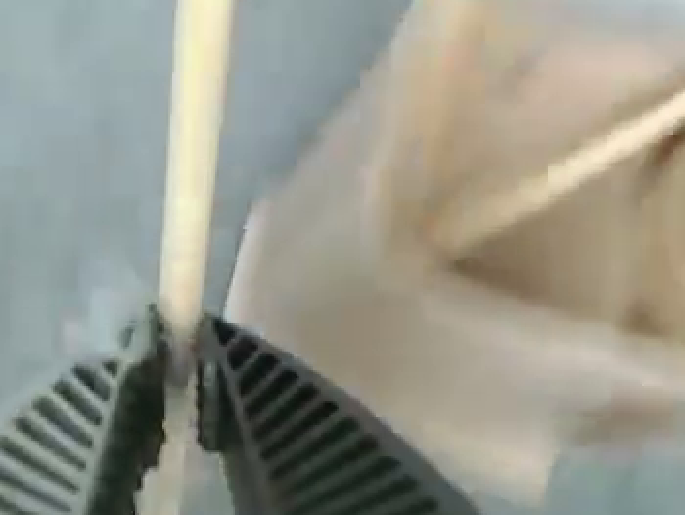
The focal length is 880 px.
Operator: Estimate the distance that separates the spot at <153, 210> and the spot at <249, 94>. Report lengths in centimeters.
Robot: 6.3 centimeters
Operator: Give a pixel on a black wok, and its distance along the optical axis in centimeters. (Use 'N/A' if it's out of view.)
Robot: N/A
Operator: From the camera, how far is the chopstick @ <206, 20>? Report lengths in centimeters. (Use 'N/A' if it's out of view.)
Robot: 10.2 centimeters
